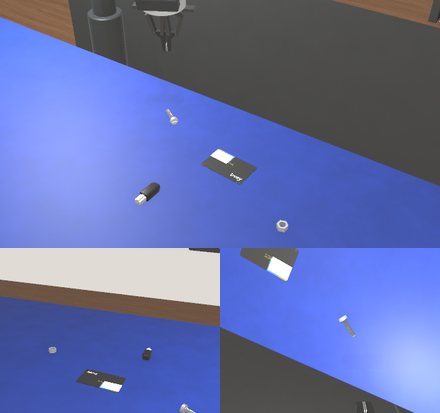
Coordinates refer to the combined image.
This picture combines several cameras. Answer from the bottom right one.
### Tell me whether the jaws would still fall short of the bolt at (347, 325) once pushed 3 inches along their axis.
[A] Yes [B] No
A

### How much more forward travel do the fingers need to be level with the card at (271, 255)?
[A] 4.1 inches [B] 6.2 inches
A

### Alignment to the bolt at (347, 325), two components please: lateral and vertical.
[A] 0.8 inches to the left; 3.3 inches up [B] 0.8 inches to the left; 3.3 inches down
A

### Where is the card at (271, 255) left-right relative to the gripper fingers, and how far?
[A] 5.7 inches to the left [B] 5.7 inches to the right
A

